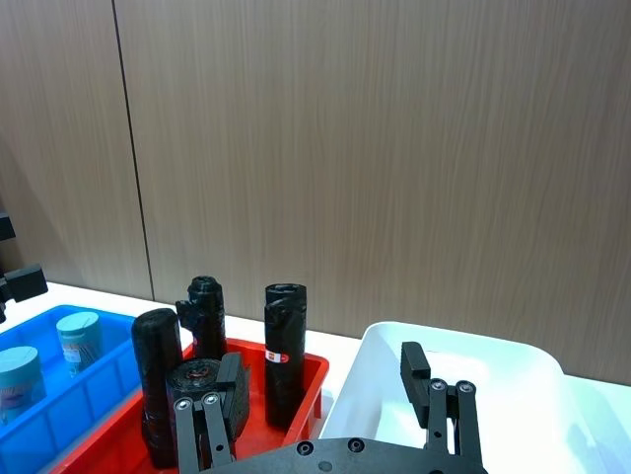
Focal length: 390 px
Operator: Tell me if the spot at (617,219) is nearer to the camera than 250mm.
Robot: no
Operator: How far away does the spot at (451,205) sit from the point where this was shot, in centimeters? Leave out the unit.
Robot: 52.6
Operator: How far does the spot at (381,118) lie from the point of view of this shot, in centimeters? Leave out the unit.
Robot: 52.1
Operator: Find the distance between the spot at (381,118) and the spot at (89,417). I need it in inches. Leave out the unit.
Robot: 20.1
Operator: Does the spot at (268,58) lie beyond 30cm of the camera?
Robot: yes
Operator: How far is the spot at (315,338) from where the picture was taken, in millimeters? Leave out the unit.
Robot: 637
